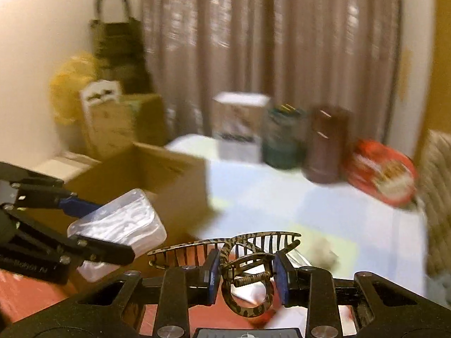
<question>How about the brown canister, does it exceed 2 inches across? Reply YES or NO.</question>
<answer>YES</answer>
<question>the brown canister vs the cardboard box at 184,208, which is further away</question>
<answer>brown canister</answer>
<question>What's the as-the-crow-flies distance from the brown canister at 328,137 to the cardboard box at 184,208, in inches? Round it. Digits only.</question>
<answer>15</answer>
